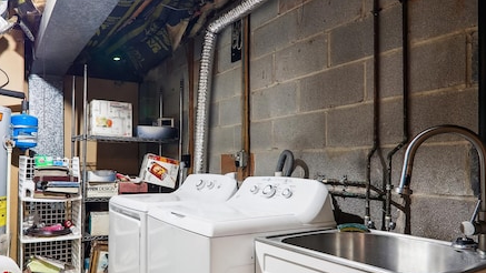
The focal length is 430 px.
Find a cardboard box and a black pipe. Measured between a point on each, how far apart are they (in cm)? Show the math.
Cardboard box: pixel (110, 119), depth ≈ 356.2 cm
Black pipe: pixel (374, 87), depth ≈ 204.6 cm
Gap in the image plane ≈ 150.5 cm
Depth gap = 356.2 - 204.6 = 151.6 cm
Distance = √(gap in the image plane² + depth gap²) = √(150.5² + 151.6²) = 213.6 cm
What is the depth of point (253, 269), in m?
1.906
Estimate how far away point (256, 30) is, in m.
2.799
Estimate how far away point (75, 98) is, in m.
4.093
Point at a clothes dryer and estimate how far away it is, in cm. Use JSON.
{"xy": [136, 258], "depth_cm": 245.9}
